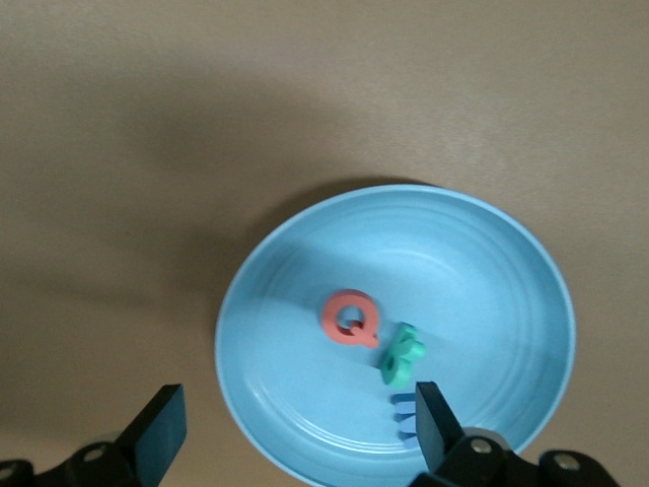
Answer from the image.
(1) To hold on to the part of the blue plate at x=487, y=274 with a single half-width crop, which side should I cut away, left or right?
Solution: Left
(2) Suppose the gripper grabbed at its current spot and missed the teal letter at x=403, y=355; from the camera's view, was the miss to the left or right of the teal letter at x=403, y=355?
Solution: Left
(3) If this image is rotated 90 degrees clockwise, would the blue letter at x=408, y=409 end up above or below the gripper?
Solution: Below
